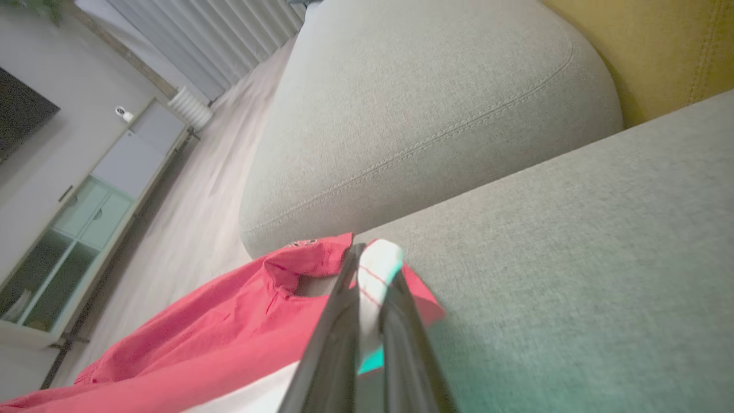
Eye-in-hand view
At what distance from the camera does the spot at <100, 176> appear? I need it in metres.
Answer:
Estimated at 1.849 metres.
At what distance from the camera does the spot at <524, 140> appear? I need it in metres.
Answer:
Estimated at 0.302 metres.
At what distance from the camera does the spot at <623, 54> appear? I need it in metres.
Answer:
Estimated at 0.285 metres.
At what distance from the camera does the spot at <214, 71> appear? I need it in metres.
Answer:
Estimated at 3.278 metres.
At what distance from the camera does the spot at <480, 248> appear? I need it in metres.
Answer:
Estimated at 0.171 metres.
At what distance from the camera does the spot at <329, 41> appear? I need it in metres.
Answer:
Estimated at 0.647 metres.
